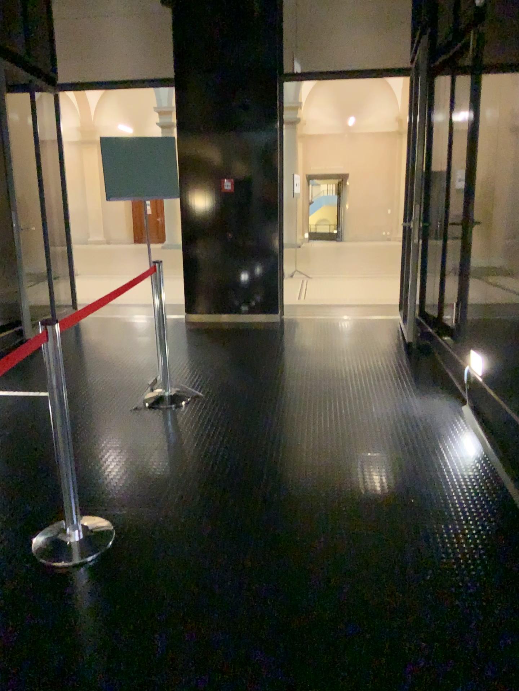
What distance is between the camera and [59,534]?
8.23 feet

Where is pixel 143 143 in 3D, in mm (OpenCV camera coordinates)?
(-772, -1309, 3846)

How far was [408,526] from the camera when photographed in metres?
2.58

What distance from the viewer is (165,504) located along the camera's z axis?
9.17 ft

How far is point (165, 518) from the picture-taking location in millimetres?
2693

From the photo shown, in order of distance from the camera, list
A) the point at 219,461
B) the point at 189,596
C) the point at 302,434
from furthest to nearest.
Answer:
the point at 302,434 → the point at 219,461 → the point at 189,596

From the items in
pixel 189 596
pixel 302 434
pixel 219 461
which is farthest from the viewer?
pixel 302 434

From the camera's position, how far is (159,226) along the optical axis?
395cm

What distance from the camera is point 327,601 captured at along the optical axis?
7.02 feet

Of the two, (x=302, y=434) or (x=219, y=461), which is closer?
(x=219, y=461)

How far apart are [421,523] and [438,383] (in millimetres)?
1730

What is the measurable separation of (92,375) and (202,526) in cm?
185

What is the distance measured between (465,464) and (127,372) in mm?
2376

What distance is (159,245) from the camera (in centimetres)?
399

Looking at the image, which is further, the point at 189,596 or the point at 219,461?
the point at 219,461

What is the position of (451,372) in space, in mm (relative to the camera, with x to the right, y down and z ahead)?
(1358, 244, 4035)

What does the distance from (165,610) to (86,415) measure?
1.87m

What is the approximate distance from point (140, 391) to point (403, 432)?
185cm

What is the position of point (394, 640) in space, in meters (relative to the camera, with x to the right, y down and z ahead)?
(0.46, 1.03, 1.96)

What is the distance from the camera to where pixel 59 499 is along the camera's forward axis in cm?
263

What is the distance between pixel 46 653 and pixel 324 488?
1486 millimetres

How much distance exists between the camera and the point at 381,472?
3.10m
